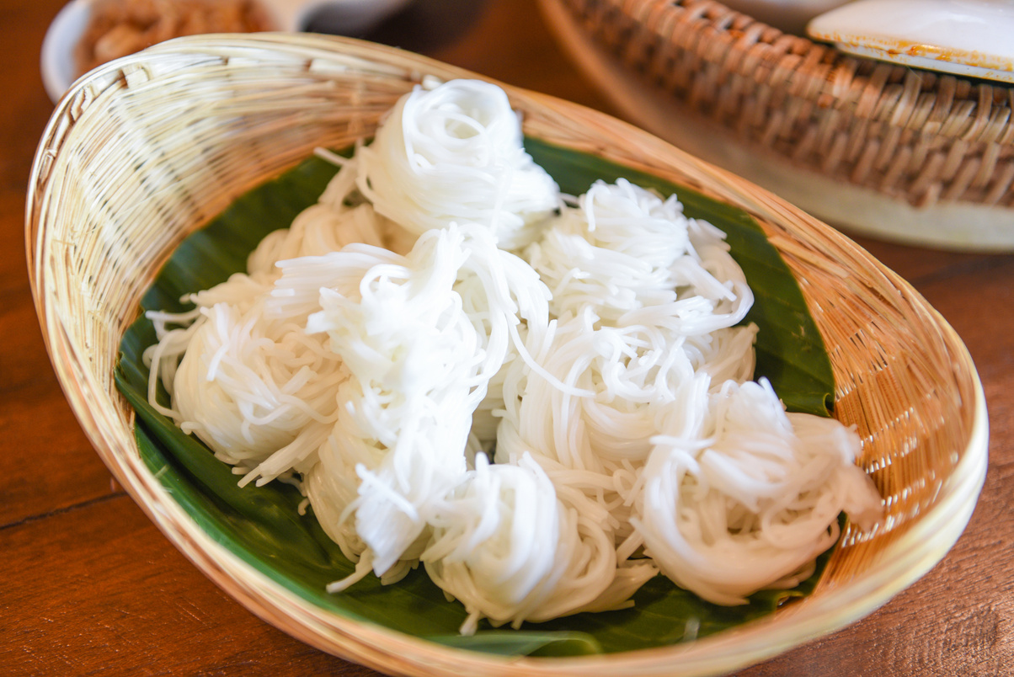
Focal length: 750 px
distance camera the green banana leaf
approx. 18.4 centimeters

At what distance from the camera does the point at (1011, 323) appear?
approx. 24.4 centimeters

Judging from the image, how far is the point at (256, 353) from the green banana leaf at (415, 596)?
approx. 7.4 centimeters

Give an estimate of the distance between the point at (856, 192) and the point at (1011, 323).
approx. 6.4 centimeters

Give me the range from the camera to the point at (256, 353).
approx. 19.5 centimeters

